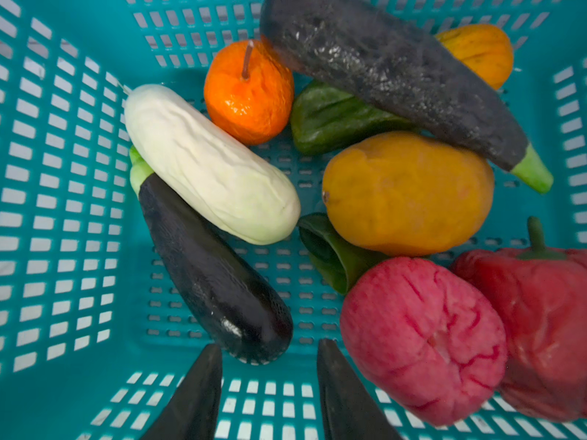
Operator: How far are the food seen at (x=408, y=193) and the point at (x=473, y=18) from each other?
Robot: 13.1 cm
Operator: How far are the eggplant seen at (x=212, y=274) and the point at (x=466, y=329) from each other?
Robot: 12.2 cm
Operator: How far are the point at (x=524, y=66) and the point at (x=72, y=178) from each other?
Robot: 31.7 cm
Operator: How far are the point at (x=358, y=18) and the point at (x=136, y=189) from each other?
Robot: 15.7 cm
Operator: How much farther from the camera is the point at (x=473, y=18) than the eggplant seen at (x=212, y=274)?
Robot: 2.8 cm
